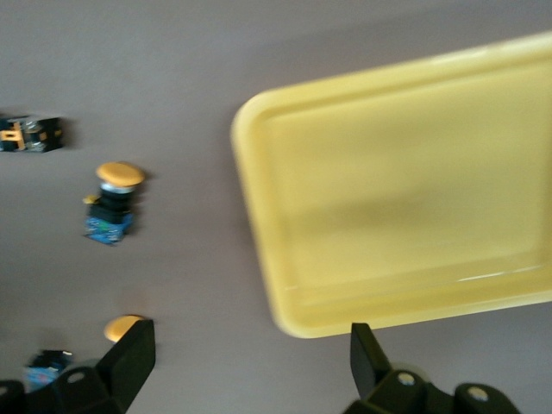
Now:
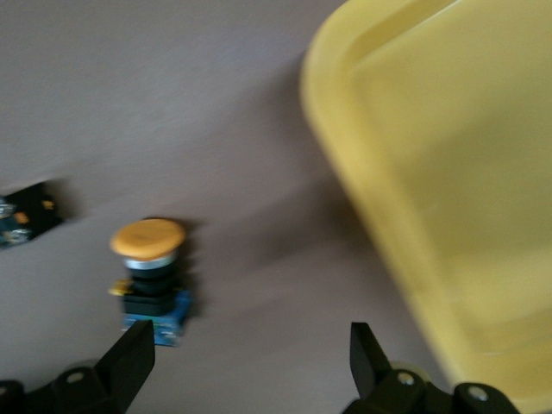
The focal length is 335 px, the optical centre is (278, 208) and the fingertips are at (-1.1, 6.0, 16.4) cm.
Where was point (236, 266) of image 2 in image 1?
[167, 211]
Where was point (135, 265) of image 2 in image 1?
[106, 187]
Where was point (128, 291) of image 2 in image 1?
[95, 202]
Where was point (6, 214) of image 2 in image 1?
[36, 131]
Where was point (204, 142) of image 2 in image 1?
[173, 130]
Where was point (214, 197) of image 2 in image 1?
[168, 164]
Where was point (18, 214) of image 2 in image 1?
[42, 133]
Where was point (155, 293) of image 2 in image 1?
[113, 208]
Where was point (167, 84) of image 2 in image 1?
[161, 90]
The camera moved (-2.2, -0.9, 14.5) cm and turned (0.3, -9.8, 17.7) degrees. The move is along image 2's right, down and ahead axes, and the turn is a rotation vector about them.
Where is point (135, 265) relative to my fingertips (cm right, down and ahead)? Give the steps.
Match in image 1: (106, 187)
Lens distortion: small
Without the rotation = (106, 187) rotated by (-0.3, 9.8, -17.7) degrees = (174, 231)
Shift in x = 174 − 135 = 39 px
Pixels from centre = 174 − 278 = -104 px
Depth = (focal length × move right − pixels from centre × move ahead) / shift = (335 × (-2.2) − (-104) × 14.5) / 39 = (-737 − (-1508)) / 39 = 771 / 39 = 19.8 cm
Right of the camera = (x − centre x) × depth / focal length = (135 − 278) × 19.8 / 335 = -8.5 cm
Down from the camera = (y − centre y) × depth / focal length = (265 − 208) × 19.8 / 335 = 3.4 cm
From the fingertips = (right, down, depth) − fingertips = (-8.5, 3.4, 19.8) − (-1.1, 6.0, 16.4) = (-7.4, -2.6, 3.4) cm
Between the fingers? no
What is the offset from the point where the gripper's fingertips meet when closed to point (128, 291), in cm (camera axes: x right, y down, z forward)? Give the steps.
Match in image 1: (95, 202)
Lens distortion: small
Without the rotation = (95, 202) rotated by (-0.3, 9.8, -17.7) degrees = (169, 248)
Shift in y = 248 − 291 = -43 px
Pixels from centre = 248 − 208 = 40 px
Depth = (focal length × move down − pixels from centre × move ahead) / shift = (335 × (-0.9) − 40 × 14.5) / (-43) = (-301.5 − 580) / (-43) = -881.5 / (-43) = 20.5 cm
Right of the camera = (x − centre x) × depth / focal length = (128 − 278) × 20.5 / 335 = -9.2 cm
Down from the camera = (y − centre y) × depth / focal length = (291 − 208) × 20.5 / 335 = 5.1 cm
From the fingertips = (right, down, depth) − fingertips = (-9.2, 5.1, 20.5) − (-1.1, 6.0, 16.4) = (-8.1, -0.9, 4.1) cm
Between the fingers? no
